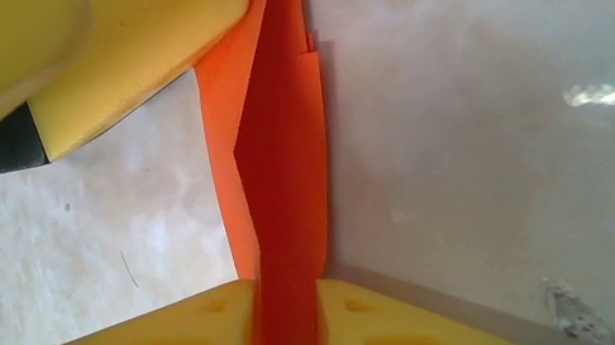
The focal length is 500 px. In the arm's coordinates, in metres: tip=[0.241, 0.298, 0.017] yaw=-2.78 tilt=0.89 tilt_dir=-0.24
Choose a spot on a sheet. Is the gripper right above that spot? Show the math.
Sheet: pixel (282, 173)
Going straight down, the gripper lands at: (304, 297)
Error right in the picture ≈ -0.006 m
Error up in the picture ≈ 0.024 m
Picture right, in the arm's axes = (cos(yaw), sin(yaw)) = (cos(-2.78), sin(-2.78)) = (-0.935, -0.354)
Picture up, in the arm's axes = (-sin(yaw), cos(yaw)) = (0.354, -0.935)
Move = error right * picture right + error up * picture up = -0.006 * (-0.935, -0.354) + 0.024 * (0.354, -0.935) = (0.014, -0.020) m
New position = tip + move = (0.241, 0.298) + (0.014, -0.020) = (0.255, 0.278) m
Length of the move = sqrt(0.014^2 + (-0.020)^2) = 0.024 m
Lined up (within 0.02 m)? 0.024 >= 0.02, so no
